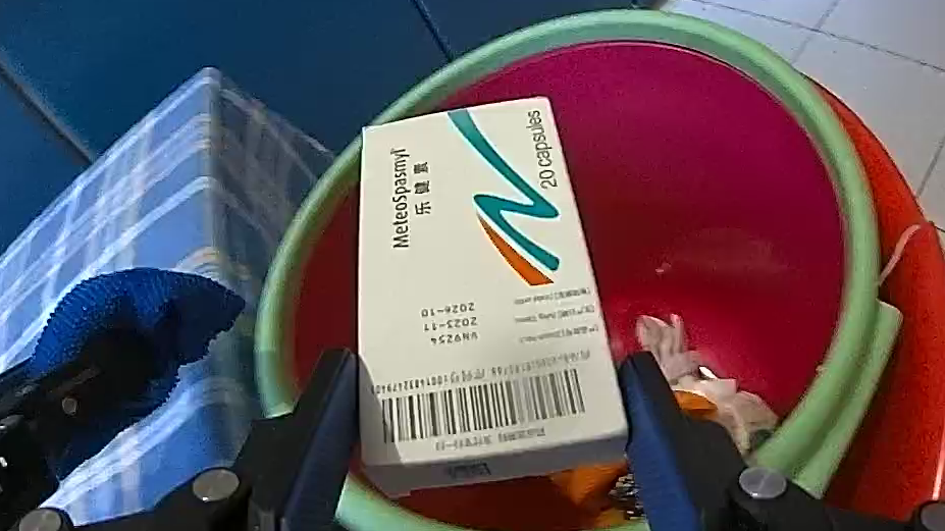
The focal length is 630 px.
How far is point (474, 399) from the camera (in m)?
0.111
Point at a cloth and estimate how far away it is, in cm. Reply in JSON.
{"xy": [140, 325], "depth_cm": 16.3}
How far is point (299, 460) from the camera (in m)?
0.083
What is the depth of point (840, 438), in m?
0.163
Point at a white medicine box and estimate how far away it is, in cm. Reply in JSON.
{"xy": [477, 272], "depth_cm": 12.7}
